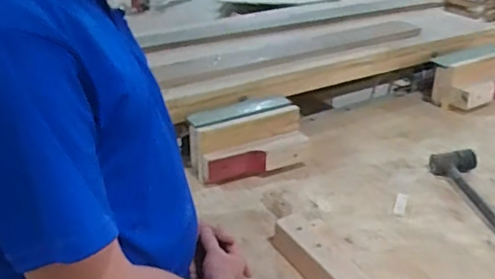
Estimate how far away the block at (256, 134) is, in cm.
120.1
